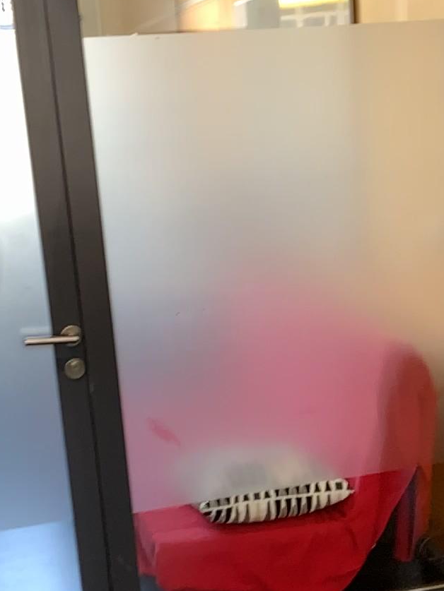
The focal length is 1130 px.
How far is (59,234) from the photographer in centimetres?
287

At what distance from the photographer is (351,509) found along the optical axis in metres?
3.26

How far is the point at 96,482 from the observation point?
298 cm

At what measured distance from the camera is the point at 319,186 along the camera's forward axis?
9.95 ft

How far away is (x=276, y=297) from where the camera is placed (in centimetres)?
306

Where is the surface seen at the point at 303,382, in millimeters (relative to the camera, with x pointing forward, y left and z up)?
(3132, -227, -242)

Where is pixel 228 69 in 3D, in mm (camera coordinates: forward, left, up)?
(2930, -20, 570)

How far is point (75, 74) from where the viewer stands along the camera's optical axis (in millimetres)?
2822

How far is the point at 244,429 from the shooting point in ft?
10.1

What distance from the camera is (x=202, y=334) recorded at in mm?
3020

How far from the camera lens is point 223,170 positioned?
117 inches
